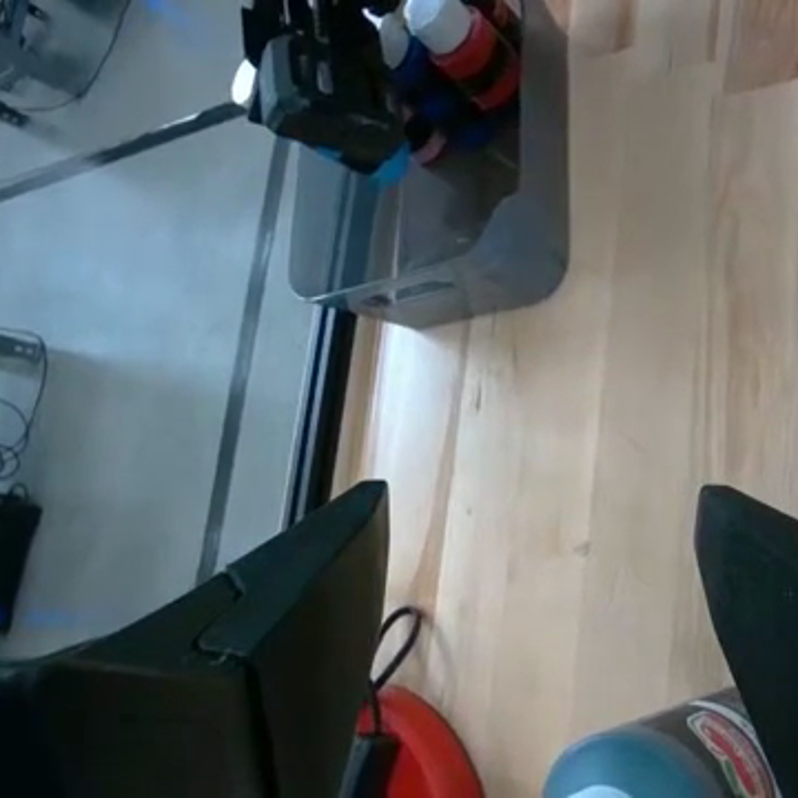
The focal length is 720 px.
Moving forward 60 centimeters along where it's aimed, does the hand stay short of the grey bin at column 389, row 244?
No.
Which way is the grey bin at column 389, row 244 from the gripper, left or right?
Left.
